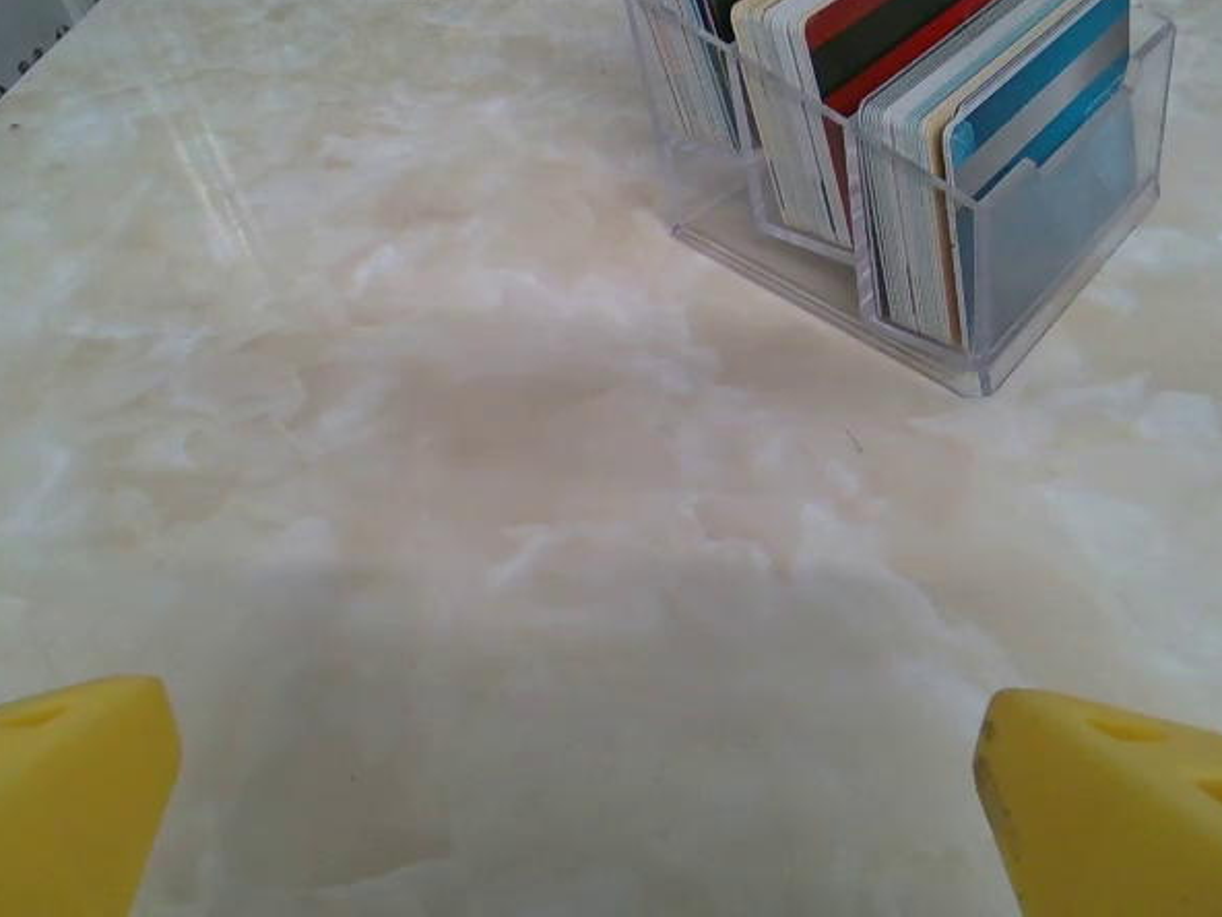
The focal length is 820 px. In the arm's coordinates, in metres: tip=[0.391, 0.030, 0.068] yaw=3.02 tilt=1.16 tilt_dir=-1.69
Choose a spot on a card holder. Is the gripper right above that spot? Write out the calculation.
Card holder: pixel (1047, 226)
Going straight down, the gripper lands at: (580, 847)
Gap right in the picture ≈ 0.112 m
Gap up in the picture ≈ 0.128 m
Picture right, in the arm's axes = (cos(yaw), sin(yaw)) = (cos(3.02), sin(3.02)) = (-0.993, 0.121)
Picture up, in the arm's axes = (-sin(yaw), cos(yaw)) = (-0.121, -0.993)
Move = gap right × picture right + gap up × picture up = 0.112 × (-0.993, 0.121) + 0.128 × (-0.121, -0.993) = (-0.127, -0.114) m
Target = tip + move = (0.391, 0.030) + (-0.127, -0.114) = (0.264, -0.084) m
Length of the move = √((-0.127)² + (-0.114)²) = 0.171 m
Lined up (within 0.02 m)? 0.171 ≥ 0.02, so no
